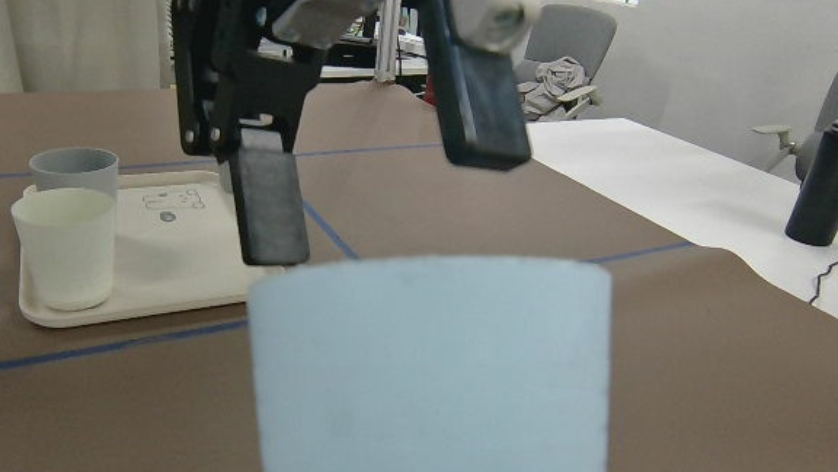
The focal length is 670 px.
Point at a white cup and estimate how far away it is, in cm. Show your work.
Position in the image: (67, 225)
Opposite edges: (64, 188), (64, 309)
Apparent size = 309 − 188 = 121 px
Physical size ≈ 10.0 cm
Distance from the camera = focal length × physical size / apparent size = 670 × 10.0 / 121 = 55.4 cm
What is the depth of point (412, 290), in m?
0.095
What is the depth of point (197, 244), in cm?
68.5
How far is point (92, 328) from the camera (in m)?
0.540
